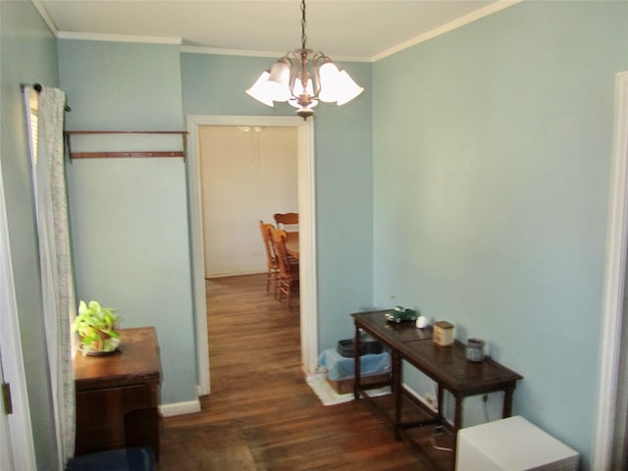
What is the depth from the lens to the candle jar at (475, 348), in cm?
272.3
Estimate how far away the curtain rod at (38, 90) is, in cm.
218.1
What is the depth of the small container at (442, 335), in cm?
296.3
